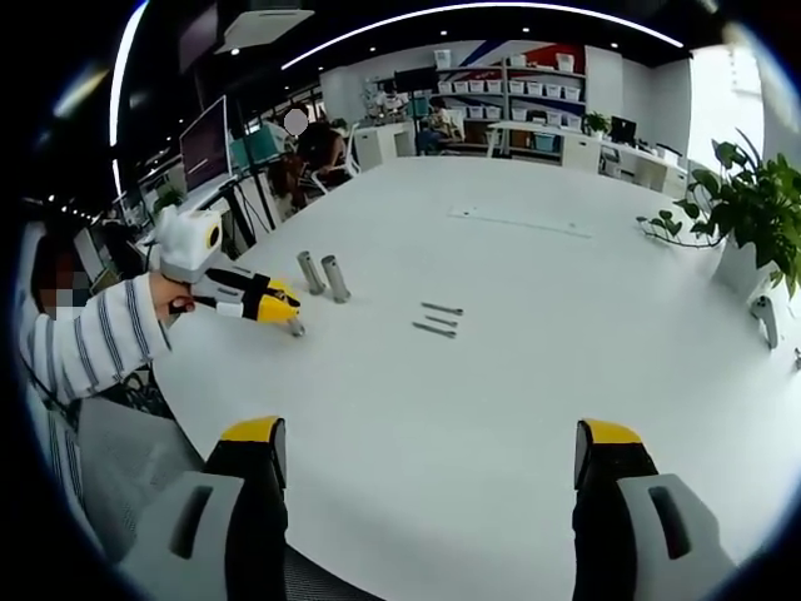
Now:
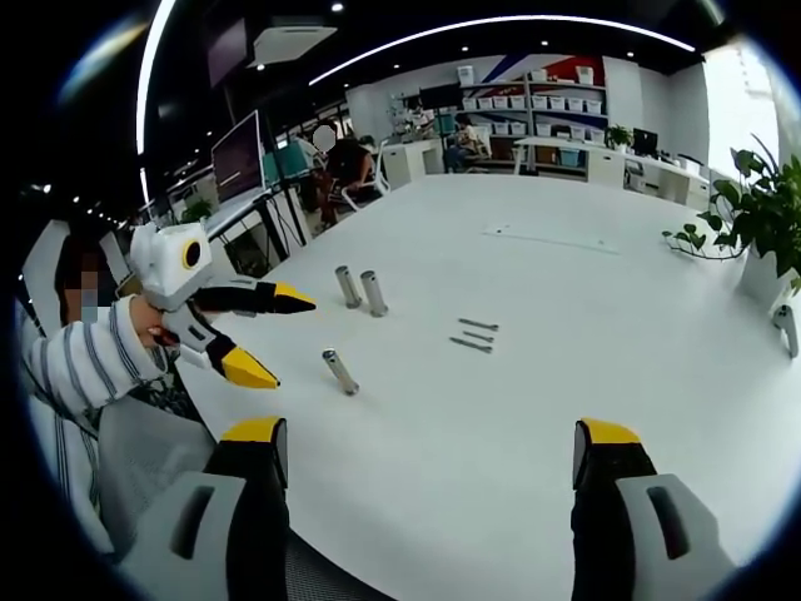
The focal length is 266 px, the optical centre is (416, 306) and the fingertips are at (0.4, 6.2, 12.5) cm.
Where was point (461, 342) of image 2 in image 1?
[423, 327]
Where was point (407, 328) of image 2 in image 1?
[371, 314]
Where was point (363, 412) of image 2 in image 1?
[329, 402]
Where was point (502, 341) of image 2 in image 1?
[466, 325]
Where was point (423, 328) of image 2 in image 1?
[387, 314]
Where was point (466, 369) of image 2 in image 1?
[429, 356]
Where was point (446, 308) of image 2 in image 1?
[410, 292]
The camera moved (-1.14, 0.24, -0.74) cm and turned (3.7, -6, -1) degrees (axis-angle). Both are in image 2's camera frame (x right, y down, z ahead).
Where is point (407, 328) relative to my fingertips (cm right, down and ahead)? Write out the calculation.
Match in image 1: (371, 314)
Lens distortion: small
With the camera's turn undone = (371, 314) rotated by (-3.7, 6, 1) degrees = (399, 331)
Shift in x = 399 − 407 = -8 px, too small to triangulate
Estimated depth ≈ 34.7 cm
Right of the camera = (x − centre x) × depth / focal length = (407 − 416) × 34.7 / 266 = -1.2 cm
Down from the camera = (y − centre y) × depth / focal length = (328 − 306) × 34.7 / 266 = 2.9 cm
From the fingertips = (right, down, depth) − fingertips = (-1.2, 2.9, 34.7) − (0.4, 6.2, 12.5) = (-1.6, -3.3, 22.2) cm
If I closed now, would that point be between the fingertips? no
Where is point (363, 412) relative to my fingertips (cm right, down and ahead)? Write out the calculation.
Match in image 1: (329, 402)
Lens distortion: too large to triangulate
Estimated depth ≈ 25.7 cm
Right of the camera ≈ -5.5 cm
Down from the camera ≈ 11.0 cm
From the fingertips = (right, down, depth) − fingertips = (-5.5, 11.0, 25.7) − (0.4, 6.2, 12.5) = (-5.9, 4.8, 13.2) cm
If I closed now, would that point be between the fingertips? no
